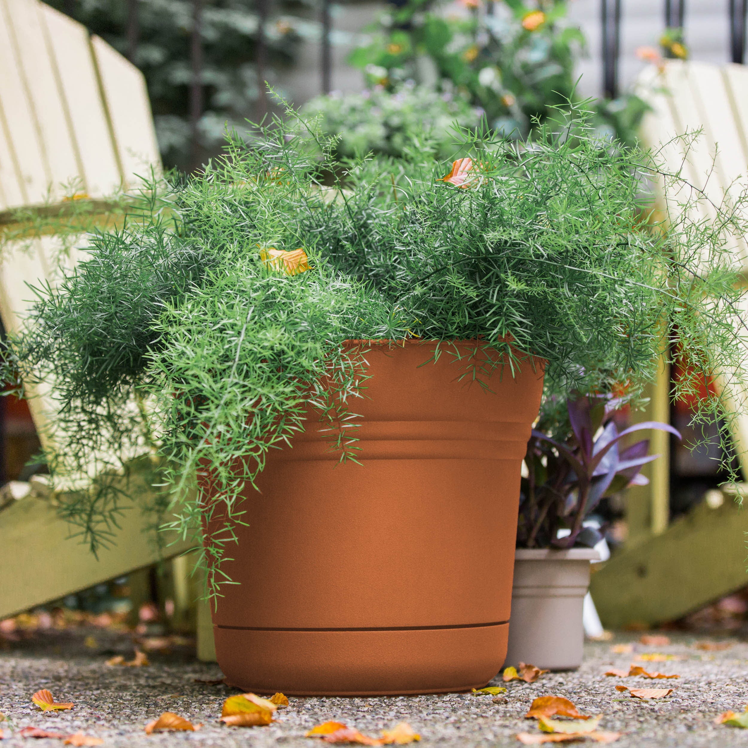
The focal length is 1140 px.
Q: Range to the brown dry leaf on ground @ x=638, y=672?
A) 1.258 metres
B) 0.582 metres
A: A) 1.258 metres
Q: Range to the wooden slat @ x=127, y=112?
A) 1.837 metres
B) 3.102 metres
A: A) 1.837 metres
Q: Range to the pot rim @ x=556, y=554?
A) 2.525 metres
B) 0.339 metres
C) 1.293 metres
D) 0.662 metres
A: C) 1.293 metres
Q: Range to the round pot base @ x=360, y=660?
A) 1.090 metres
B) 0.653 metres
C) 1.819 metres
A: A) 1.090 metres
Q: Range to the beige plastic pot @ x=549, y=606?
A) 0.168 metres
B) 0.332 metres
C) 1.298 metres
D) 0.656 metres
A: C) 1.298 metres
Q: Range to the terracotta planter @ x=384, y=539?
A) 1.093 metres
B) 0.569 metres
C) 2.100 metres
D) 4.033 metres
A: A) 1.093 metres
